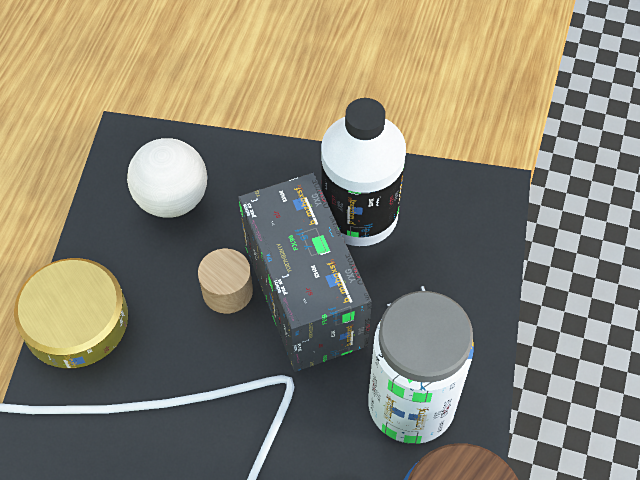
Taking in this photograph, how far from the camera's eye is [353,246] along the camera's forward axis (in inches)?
33.93

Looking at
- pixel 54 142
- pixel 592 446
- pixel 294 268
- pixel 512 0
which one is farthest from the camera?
pixel 592 446

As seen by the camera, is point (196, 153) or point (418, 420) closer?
point (418, 420)

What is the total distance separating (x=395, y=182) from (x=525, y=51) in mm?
259

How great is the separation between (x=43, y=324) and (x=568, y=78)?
1.50m

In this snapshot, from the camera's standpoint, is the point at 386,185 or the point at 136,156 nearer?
the point at 386,185

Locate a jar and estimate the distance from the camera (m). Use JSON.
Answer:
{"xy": [419, 366], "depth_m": 0.662}

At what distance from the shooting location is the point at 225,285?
2.643ft

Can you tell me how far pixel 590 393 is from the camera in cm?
171.6

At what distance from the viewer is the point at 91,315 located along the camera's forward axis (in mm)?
792

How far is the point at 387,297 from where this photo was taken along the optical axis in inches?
32.98

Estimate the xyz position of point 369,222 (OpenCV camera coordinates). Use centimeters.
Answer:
(4.0, -1.4, 82.9)

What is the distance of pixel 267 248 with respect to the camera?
76.7cm

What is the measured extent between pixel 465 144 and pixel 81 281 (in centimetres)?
35.9

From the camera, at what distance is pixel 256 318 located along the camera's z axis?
2.719ft

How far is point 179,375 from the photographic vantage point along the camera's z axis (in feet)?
2.64

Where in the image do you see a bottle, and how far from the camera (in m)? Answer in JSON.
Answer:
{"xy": [363, 172], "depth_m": 0.773}

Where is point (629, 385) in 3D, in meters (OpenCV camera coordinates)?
(0.525, 0.247, 1.723)

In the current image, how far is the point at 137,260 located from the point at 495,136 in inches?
13.32
